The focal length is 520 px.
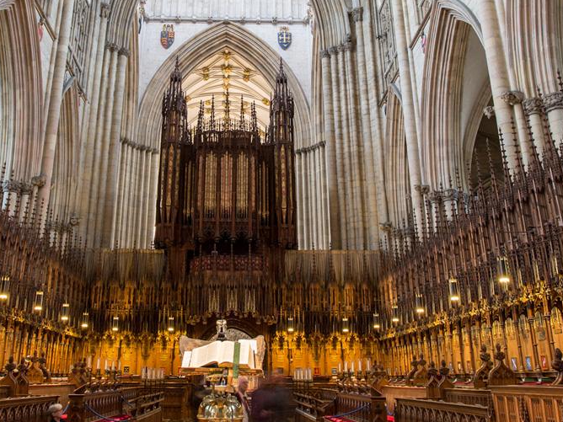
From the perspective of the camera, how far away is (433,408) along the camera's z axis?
23.3 feet

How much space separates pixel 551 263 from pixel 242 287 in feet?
36.6

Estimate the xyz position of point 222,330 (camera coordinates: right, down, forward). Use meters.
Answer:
(-0.68, 1.39, 5.99)

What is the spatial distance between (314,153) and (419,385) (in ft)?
75.2

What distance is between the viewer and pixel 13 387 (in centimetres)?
735

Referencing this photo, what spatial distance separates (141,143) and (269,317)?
17.4 m

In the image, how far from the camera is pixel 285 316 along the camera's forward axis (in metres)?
18.5

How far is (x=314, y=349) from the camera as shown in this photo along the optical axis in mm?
18448

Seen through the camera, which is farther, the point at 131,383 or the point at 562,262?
the point at 131,383

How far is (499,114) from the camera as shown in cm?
1259

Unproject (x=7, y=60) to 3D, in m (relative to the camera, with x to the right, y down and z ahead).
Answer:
(-8.74, -4.81, 15.96)

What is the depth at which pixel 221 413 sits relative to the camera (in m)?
4.30

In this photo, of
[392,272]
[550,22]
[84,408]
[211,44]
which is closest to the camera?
[84,408]

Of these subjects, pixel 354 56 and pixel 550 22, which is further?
pixel 354 56

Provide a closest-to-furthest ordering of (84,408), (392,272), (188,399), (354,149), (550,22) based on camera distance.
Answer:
(84,408) → (550,22) → (188,399) → (392,272) → (354,149)

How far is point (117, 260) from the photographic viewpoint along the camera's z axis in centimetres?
1875

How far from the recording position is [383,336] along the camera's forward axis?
18195 mm

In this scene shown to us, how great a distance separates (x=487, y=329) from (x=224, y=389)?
9223 millimetres

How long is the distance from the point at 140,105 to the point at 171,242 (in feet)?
51.0

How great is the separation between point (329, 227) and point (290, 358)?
32.4 feet

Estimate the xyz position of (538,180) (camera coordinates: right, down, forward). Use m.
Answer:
(4.82, -0.57, 10.20)

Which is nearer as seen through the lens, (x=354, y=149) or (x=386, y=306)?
(x=386, y=306)

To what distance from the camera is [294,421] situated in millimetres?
10986
